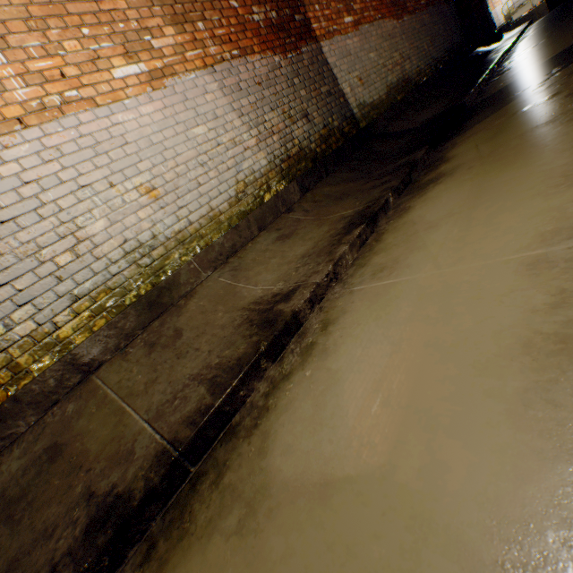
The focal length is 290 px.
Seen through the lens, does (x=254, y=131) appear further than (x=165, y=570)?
Yes

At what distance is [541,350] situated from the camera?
789 millimetres

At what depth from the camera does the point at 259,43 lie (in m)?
4.03

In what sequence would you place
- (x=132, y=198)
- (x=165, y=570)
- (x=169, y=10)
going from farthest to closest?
(x=169, y=10) > (x=132, y=198) > (x=165, y=570)

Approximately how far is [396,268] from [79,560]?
1904 millimetres

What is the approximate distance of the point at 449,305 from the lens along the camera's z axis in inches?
45.3

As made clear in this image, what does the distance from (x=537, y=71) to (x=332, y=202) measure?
3203mm

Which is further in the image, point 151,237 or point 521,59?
point 521,59

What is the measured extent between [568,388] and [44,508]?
2228 mm

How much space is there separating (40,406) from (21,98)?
7.85 ft

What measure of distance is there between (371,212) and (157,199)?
2.07 meters

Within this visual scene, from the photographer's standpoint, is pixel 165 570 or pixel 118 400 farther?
pixel 118 400

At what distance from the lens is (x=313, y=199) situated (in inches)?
146

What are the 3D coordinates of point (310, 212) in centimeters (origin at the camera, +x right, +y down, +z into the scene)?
(28, -89, 343)

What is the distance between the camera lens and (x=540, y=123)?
216 cm

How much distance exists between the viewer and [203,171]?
3207mm

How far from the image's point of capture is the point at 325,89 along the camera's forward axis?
4.85 m

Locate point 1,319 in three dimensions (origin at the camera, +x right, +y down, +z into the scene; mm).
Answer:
(-2033, 233, 2043)

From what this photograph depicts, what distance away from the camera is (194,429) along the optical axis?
133cm

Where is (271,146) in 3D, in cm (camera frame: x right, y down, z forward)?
(-20, -190, 389)

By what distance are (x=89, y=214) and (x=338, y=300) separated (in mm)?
2251

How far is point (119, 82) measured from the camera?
9.13ft

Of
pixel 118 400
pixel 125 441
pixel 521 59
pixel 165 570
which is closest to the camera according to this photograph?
pixel 165 570
